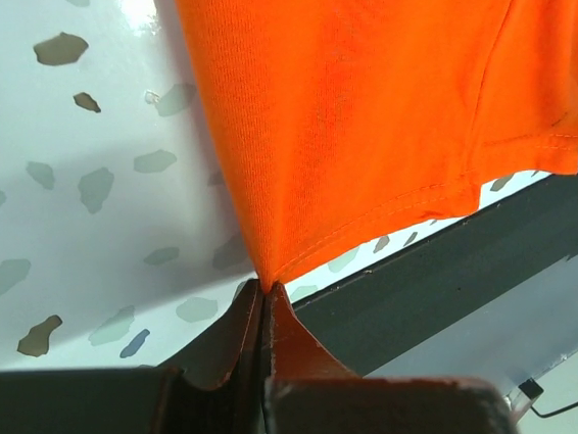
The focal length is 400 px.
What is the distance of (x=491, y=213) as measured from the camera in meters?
0.228

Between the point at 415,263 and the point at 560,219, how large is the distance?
14.0cm

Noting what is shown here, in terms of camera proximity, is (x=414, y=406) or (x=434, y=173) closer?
(x=414, y=406)

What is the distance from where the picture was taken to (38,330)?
12.6cm

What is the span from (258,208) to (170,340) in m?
0.076

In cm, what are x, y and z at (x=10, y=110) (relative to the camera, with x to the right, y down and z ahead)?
(-6.1, -2.3, 8.7)

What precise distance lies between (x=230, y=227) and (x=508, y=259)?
0.729ft

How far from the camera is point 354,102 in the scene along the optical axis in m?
0.127

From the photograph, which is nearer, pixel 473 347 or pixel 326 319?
pixel 326 319

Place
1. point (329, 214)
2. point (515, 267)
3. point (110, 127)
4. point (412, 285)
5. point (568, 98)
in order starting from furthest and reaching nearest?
point (515, 267) > point (412, 285) > point (568, 98) > point (329, 214) > point (110, 127)

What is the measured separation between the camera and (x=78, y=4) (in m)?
0.082

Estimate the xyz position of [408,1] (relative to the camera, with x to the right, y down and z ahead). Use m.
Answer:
(0.035, -0.062, 0.115)

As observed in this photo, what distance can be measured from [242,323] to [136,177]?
5.0cm

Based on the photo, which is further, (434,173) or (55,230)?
(434,173)

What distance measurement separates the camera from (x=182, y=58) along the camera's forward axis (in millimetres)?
98

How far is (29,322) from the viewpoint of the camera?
0.122 meters

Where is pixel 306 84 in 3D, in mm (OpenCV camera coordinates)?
(5, -38, 115)

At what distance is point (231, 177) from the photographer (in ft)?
0.387

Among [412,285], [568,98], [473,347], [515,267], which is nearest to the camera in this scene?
[568,98]

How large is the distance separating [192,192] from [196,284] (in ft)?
0.137

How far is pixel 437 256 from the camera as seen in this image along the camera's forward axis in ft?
0.740

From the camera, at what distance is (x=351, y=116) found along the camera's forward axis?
129 mm

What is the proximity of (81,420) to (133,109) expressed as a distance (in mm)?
85
